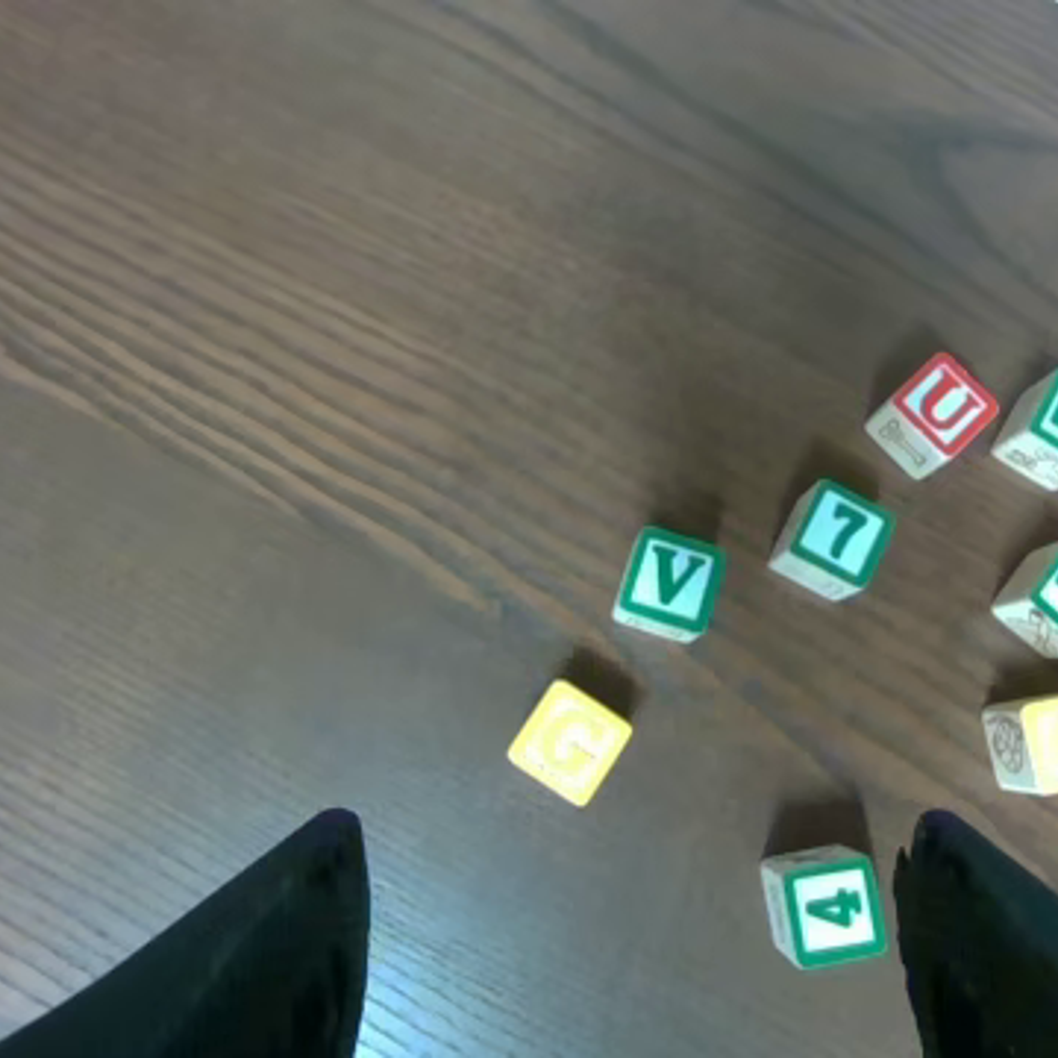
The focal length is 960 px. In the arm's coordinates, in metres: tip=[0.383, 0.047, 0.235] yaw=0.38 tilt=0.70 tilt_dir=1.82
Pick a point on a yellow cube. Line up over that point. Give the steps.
Yellow cube: pixel (568, 739)
Where the gripper would land: (547, 791)
Offset right in the image: about 0.005 m
Offset up in the image: about 0.016 m
Image right, in the arm's axes = (cos(yaw), sin(yaw)) = (cos(0.38), sin(0.38)) = (0.929, 0.371)
Image up, in the arm's axes = (-sin(yaw), cos(yaw)) = (-0.371, 0.929)
Move = offset right * image right + offset up * image up = 0.005 * (0.929, 0.371) + 0.016 * (-0.371, 0.929) = (-0.001, 0.017) m
Target = tip + move = (0.383, 0.047) + (-0.001, 0.017) = (0.382, 0.064) m
Length of the move = sqrt((-0.001)^2 + 0.017^2) = 0.017 m
Lined up before moving (within 0.02 m)? 0.017 < 0.02, so yes
